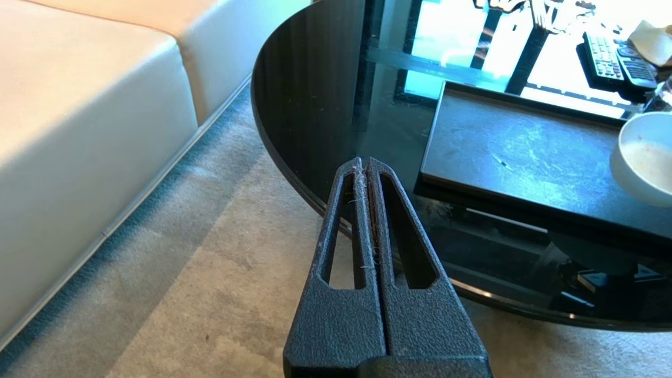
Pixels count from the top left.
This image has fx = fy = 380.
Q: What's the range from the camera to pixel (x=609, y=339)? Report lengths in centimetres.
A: 82.8 cm
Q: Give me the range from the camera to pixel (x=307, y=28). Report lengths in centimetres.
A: 78.8 cm
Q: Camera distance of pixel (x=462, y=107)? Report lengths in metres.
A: 0.618 m
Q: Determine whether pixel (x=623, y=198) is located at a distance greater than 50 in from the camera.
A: no
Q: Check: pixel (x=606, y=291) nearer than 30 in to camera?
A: yes
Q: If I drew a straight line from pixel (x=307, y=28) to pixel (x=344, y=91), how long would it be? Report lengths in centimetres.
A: 23.4 cm
